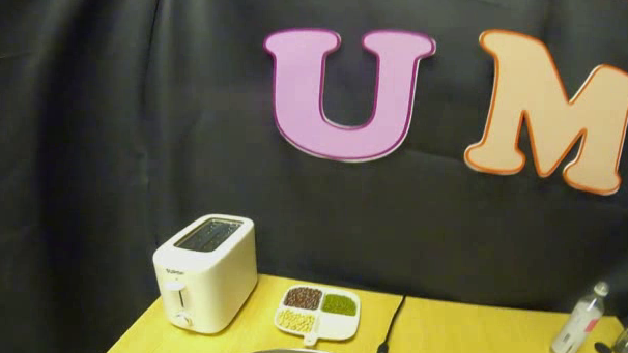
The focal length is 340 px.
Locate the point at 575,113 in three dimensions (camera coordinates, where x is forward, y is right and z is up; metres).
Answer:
(0.517, 0.518, 0.191)

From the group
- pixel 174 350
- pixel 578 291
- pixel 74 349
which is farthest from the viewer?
pixel 578 291

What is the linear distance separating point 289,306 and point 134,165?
0.58m

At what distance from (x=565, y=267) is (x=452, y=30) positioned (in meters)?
0.64

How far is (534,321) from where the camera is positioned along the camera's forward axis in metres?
0.58

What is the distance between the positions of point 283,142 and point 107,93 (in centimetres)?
46.2

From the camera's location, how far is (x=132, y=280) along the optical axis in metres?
0.78

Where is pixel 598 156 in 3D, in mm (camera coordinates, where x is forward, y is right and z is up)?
(516, 590, 99)

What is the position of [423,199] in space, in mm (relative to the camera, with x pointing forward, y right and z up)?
(657, 224, -47)

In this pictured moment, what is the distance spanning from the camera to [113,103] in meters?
0.70

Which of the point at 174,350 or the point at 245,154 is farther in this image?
the point at 245,154

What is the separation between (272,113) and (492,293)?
0.69 meters

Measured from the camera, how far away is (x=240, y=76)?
71.5 cm

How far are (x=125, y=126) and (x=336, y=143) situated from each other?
0.53 meters

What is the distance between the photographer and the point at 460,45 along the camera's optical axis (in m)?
0.57

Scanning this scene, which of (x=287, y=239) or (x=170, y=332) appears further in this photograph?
(x=287, y=239)

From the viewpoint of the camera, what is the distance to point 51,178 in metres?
0.53

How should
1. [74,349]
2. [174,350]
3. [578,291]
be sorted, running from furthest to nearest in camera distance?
[578,291]
[74,349]
[174,350]

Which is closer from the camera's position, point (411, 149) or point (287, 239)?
point (411, 149)

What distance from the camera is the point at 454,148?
2.029ft

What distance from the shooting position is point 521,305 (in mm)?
636

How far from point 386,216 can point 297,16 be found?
54.0 centimetres

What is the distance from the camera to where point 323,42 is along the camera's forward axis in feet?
2.14
